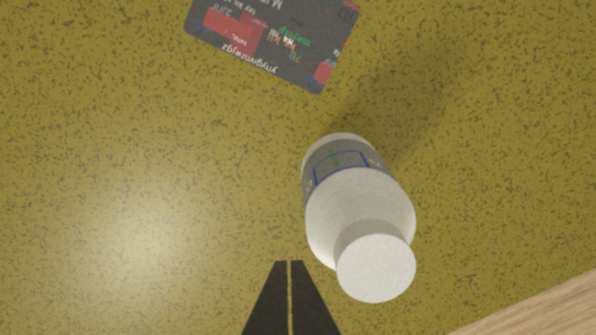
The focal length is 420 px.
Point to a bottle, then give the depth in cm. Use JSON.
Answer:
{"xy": [358, 218], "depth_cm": 16.7}

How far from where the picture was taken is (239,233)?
0.903 feet

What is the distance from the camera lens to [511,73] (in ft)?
0.806

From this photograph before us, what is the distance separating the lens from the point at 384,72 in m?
0.243

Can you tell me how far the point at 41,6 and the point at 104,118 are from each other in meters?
0.067

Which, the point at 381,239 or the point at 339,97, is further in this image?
the point at 339,97

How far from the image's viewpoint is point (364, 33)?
236mm

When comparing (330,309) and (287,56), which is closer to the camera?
(287,56)

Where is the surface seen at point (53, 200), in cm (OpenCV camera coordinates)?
(-15.5, 2.1, 26.5)

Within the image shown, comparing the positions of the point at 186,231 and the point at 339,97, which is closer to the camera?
the point at 339,97

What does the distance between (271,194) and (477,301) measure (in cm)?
16.8

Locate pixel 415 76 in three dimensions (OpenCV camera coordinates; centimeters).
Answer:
(6.9, -5.3, 24.5)

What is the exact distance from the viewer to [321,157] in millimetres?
222

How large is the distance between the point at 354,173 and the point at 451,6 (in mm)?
121

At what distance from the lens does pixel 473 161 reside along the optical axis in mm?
263

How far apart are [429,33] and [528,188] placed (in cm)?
12.1

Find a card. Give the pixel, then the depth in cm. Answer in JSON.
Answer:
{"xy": [277, 34], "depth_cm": 23.5}

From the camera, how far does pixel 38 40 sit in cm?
23.3

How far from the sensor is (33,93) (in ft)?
0.796
